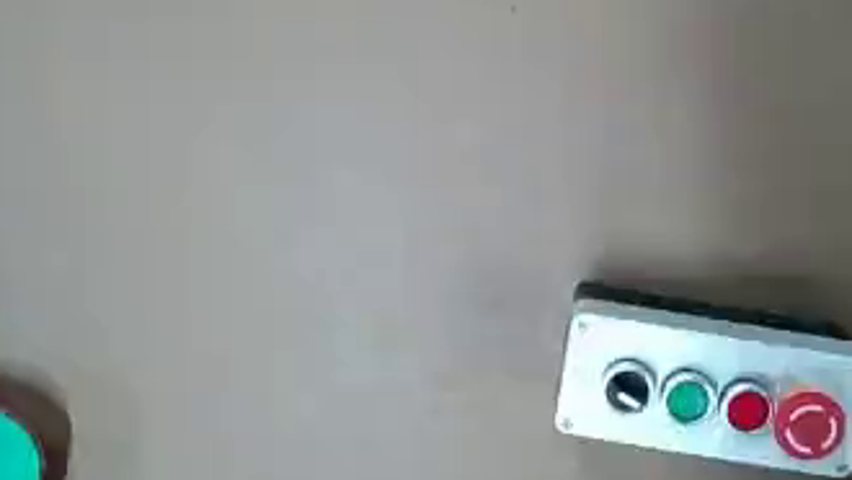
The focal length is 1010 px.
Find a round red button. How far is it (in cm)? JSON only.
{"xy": [806, 419], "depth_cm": 53.6}
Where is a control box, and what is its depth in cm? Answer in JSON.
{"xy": [662, 372], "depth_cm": 55.3}
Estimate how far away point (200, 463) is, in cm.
64.0
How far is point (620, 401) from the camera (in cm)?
54.0
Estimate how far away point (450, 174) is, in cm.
60.4
